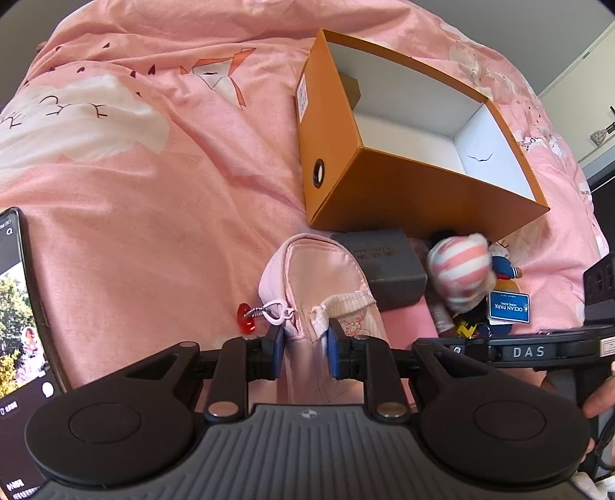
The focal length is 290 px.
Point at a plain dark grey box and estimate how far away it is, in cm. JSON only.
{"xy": [396, 275], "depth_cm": 23.0}
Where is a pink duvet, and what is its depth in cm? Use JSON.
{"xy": [150, 167], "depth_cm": 17.8}
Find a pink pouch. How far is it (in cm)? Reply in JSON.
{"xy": [314, 282], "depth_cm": 16.3}
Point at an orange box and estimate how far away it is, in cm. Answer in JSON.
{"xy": [394, 176], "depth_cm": 21.2}
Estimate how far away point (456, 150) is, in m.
0.434
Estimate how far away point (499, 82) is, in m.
0.746
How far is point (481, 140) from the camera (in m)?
0.379
